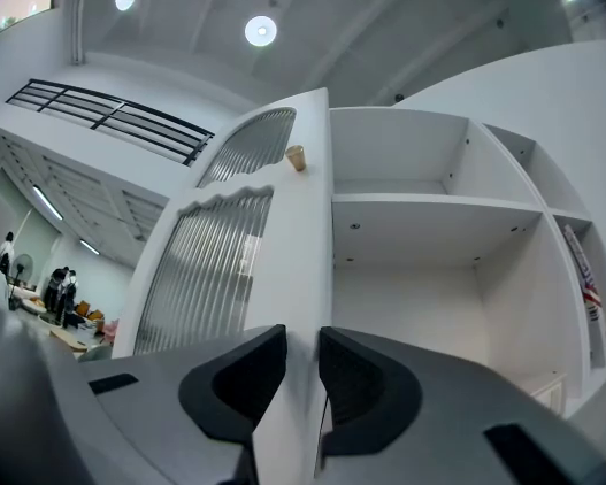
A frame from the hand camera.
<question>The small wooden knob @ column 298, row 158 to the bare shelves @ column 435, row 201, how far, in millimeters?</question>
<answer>177 mm.</answer>
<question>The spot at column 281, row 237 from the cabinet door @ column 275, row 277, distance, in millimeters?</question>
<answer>35 mm.</answer>
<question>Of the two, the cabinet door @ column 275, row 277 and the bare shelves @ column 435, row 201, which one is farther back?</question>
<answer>The bare shelves.</answer>
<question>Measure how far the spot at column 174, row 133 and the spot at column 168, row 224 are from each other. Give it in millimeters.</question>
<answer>2617 mm.</answer>
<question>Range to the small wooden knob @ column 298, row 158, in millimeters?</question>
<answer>164 mm.</answer>
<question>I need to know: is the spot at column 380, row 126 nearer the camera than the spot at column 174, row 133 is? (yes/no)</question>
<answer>Yes.</answer>
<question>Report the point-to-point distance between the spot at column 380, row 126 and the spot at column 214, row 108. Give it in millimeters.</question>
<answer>3528 mm.</answer>
